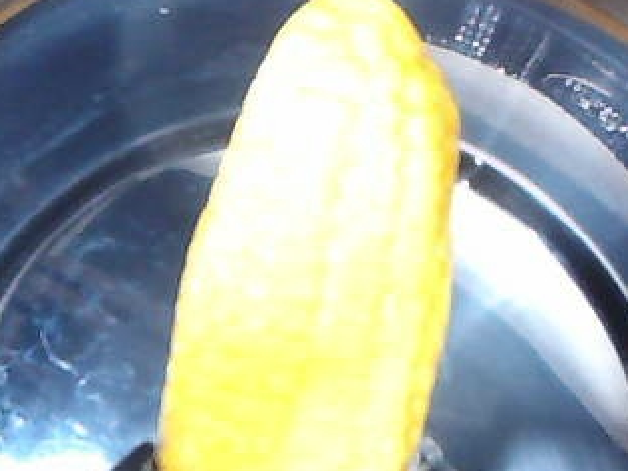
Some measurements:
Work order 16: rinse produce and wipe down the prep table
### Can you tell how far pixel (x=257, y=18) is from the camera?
15.9 centimeters

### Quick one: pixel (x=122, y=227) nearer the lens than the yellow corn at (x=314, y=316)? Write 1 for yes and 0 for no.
0

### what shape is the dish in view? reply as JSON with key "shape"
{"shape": "round"}

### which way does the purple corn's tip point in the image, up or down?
Up, but the corn is yellow.

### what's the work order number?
16

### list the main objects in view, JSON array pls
["corn", "shiny metal-looking dish"]

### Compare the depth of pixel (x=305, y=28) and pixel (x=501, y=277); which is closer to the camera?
Pixel (x=305, y=28)

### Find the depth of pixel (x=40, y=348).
18.6 centimeters

